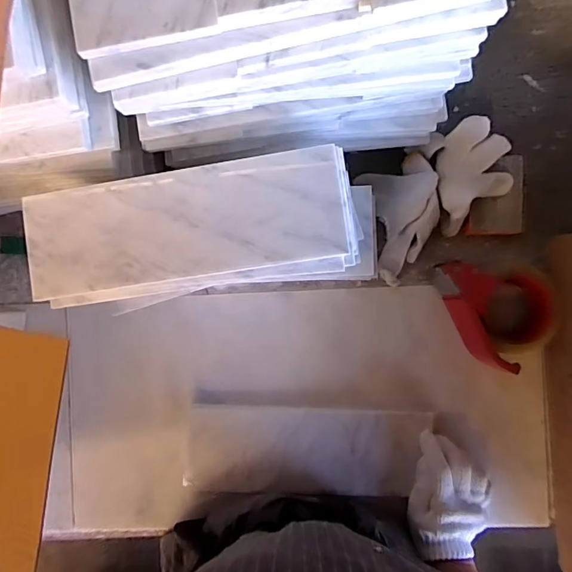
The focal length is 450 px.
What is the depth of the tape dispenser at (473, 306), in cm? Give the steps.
Endpoints: (435, 287), (551, 287)
Real size: about 13.6 cm
Size in pixels = 551 - 435 = 116 px
Distance from the camera = focal length * real size / size in pixels = 450 * 13.6 / 116 = 52.8 cm
